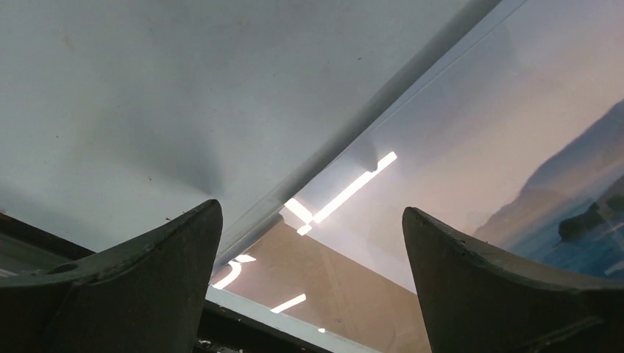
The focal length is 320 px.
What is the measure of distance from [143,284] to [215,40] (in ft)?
0.281

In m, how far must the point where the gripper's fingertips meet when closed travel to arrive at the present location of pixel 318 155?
0.029

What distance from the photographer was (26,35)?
0.104 meters

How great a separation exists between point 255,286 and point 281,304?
0.092 feet

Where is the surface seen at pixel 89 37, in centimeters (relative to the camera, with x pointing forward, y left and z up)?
(10.8, 7.7, 4.8)

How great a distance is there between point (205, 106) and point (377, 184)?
0.094 metres

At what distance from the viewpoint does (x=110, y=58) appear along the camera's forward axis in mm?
112

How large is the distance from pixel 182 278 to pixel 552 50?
0.600ft

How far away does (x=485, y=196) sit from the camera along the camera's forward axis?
19.1 cm

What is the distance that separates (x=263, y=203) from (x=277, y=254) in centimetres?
4.1

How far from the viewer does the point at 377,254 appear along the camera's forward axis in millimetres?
204

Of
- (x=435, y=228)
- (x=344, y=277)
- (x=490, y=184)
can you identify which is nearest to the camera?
(x=435, y=228)

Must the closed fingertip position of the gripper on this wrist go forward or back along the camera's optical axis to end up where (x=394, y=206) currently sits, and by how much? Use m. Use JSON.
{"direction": "forward", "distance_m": 0.032}

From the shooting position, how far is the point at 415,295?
242 millimetres

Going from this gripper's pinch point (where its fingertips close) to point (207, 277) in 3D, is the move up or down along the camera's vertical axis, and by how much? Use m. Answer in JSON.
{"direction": "down", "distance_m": 0.024}

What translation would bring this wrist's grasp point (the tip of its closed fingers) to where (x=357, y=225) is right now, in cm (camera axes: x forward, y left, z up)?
(3.5, -2.7, -1.0)

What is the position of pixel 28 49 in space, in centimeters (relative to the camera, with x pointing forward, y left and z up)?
(10.7, 9.7, 4.4)

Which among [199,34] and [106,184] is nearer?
[199,34]

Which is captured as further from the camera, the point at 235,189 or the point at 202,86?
the point at 235,189

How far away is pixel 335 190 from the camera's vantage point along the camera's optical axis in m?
0.166

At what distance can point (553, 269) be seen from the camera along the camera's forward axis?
7.6 cm

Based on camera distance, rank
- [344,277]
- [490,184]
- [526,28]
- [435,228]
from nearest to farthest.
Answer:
[435,228] < [526,28] < [490,184] < [344,277]

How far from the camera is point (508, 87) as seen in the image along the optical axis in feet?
0.490

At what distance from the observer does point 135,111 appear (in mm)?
125

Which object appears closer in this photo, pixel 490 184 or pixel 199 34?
pixel 199 34

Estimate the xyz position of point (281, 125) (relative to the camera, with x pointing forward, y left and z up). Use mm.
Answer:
(139, 14, 23)
